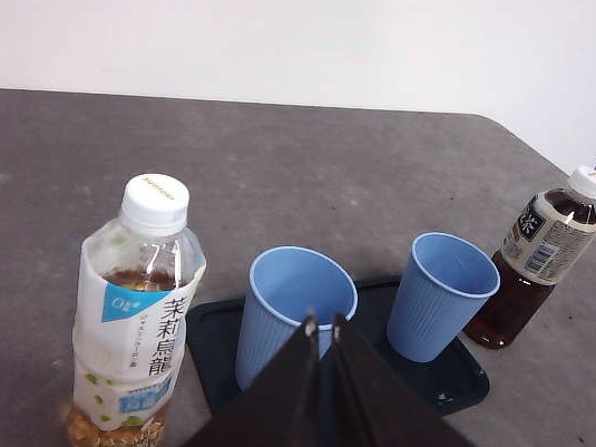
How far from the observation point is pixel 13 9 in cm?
63.0

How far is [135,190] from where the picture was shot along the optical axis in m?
0.255

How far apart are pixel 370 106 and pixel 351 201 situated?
0.353 m

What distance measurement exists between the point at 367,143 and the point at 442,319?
0.473 m

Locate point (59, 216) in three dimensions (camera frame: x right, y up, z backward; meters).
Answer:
(-0.240, 0.007, -0.528)

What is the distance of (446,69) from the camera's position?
40.00 inches

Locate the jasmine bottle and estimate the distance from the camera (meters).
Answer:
(135, 320), 0.265 meters

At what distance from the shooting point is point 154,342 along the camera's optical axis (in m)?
0.279

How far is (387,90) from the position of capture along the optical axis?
98.4 centimetres

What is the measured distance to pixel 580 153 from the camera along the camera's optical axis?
150.8cm

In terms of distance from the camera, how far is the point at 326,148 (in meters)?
0.809

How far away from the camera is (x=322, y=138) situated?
0.834 m

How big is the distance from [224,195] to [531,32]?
2.694ft

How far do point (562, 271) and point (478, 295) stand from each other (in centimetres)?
12.5

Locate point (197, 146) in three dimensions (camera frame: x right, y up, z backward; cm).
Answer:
(-13.8, 10.7, -70.7)

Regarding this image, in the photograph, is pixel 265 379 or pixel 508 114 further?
pixel 508 114

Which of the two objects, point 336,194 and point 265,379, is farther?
point 336,194

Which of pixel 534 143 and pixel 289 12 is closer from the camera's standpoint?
pixel 289 12
